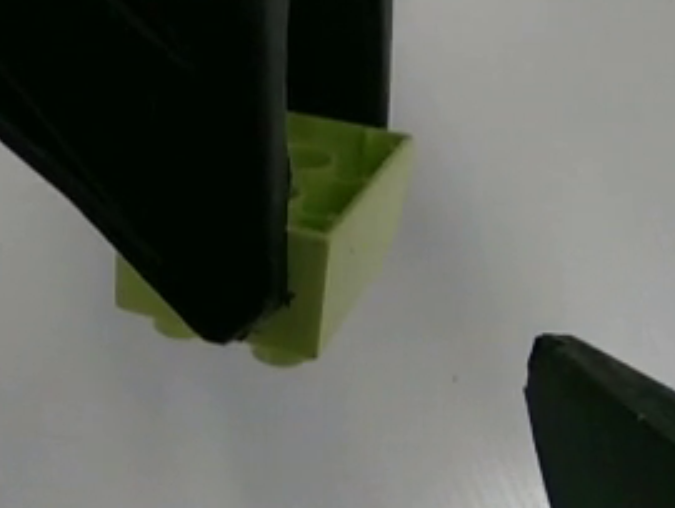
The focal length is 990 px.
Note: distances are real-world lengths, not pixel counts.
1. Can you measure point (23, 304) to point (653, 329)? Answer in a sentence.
The segment joining point (23, 304) and point (653, 329) has a length of 9.7 inches.
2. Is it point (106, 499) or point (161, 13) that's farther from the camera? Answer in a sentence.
Of point (106, 499) and point (161, 13), the one farther from the camera is point (106, 499).
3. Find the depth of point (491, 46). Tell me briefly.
Judging by eye, point (491, 46) is 15.3 inches from the camera.
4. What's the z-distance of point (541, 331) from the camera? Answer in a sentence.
Seen from the camera, point (541, 331) lies at a depth of 14.8 inches.
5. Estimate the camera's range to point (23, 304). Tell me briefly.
The depth of point (23, 304) is 15.6 inches.
